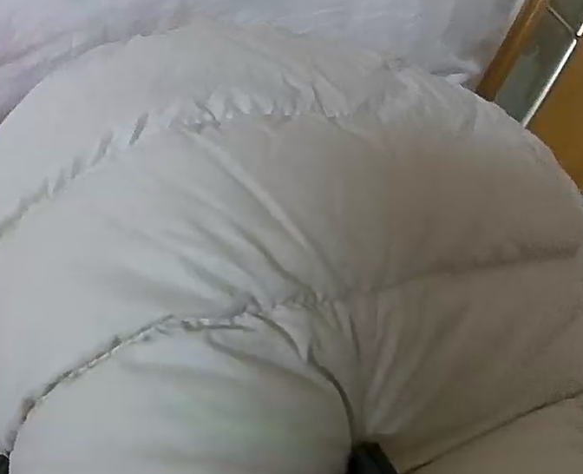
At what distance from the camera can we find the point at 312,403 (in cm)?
9.6

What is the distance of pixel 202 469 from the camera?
3.23 inches

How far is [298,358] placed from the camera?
0.097m

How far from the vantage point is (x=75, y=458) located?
84 millimetres

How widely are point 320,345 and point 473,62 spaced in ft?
1.443

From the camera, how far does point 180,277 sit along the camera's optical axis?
0.095 m

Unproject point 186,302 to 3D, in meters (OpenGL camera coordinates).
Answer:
(-0.019, -0.012, -0.093)

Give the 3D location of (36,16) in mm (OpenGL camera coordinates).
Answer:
(-117, 114, -226)

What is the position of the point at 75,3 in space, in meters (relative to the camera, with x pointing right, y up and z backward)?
(-0.100, 0.121, -0.234)

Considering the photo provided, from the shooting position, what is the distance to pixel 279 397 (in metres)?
0.092

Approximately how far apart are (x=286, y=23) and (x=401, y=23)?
0.331 feet

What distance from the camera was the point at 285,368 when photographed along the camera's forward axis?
95 millimetres

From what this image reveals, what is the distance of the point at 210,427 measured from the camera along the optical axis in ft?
0.279

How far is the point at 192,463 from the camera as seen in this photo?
3.23 inches

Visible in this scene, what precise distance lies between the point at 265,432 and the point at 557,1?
162.6 cm
